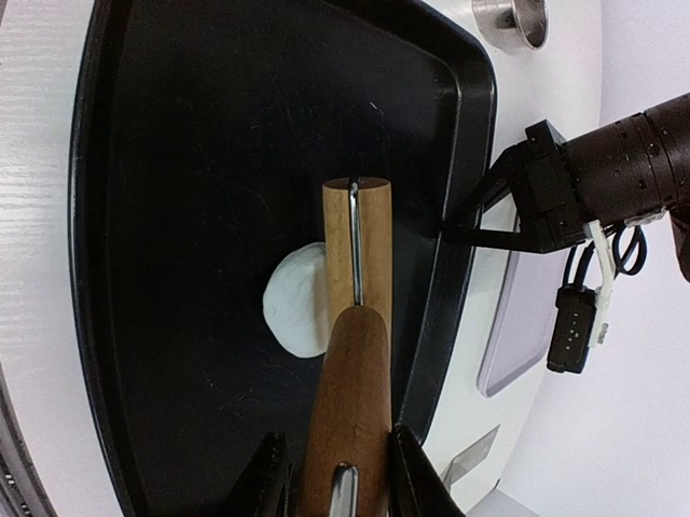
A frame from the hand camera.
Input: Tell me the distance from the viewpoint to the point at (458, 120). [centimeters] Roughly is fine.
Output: 24 centimeters
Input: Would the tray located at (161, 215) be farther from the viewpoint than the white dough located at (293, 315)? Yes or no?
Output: no
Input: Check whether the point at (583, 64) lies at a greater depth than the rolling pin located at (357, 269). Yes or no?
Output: yes
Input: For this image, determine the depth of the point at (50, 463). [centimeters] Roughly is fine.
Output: 13 centimeters
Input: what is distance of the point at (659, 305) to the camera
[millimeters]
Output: 441 millimeters
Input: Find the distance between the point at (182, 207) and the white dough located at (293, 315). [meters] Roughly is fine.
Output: 0.07 meters
